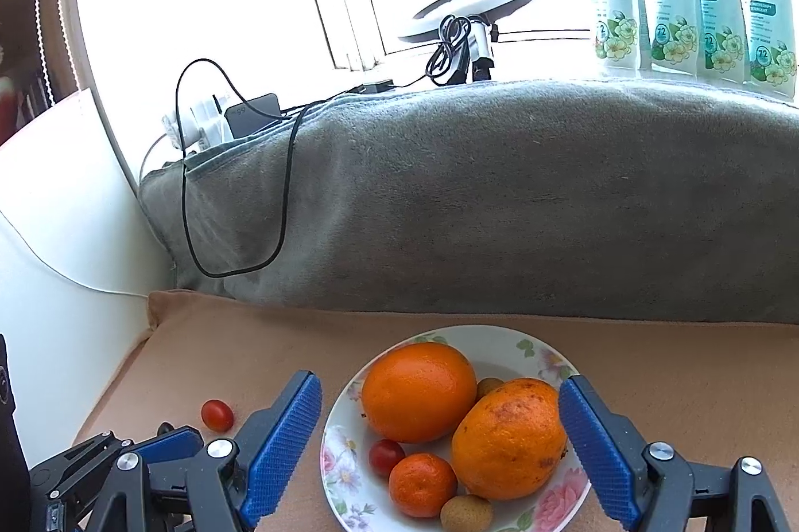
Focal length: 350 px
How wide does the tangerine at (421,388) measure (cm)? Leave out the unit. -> 7.3
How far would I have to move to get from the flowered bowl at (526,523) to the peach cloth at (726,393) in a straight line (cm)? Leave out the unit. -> 17.3
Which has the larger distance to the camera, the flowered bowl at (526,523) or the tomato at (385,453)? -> tomato
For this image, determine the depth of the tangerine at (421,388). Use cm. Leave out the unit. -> 19.8
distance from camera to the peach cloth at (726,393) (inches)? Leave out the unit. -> 7.2
